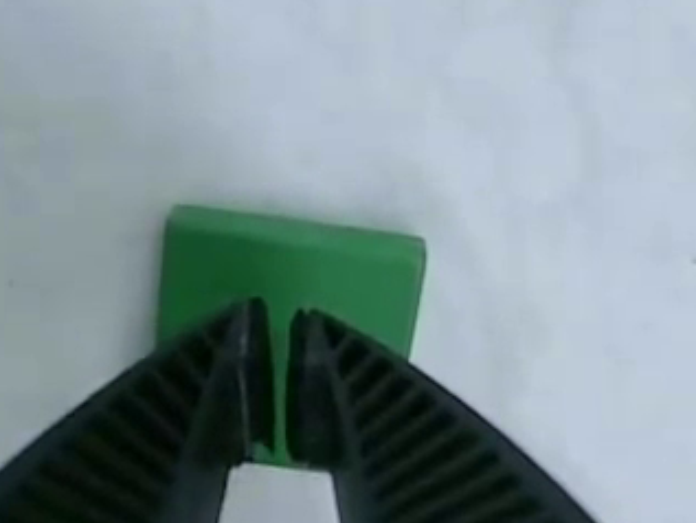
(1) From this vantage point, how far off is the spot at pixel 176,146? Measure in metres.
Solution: Roughly 0.137 m from the viewpoint.
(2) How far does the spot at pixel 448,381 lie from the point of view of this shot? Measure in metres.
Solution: It's about 0.147 m away.
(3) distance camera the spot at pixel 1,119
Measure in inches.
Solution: Somewhere near 5.4 in.
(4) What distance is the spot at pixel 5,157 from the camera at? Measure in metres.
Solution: That's 0.138 m.
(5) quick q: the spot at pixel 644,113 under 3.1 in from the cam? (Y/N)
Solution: N.
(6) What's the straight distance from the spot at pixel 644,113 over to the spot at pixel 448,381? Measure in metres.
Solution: Just about 0.047 m.
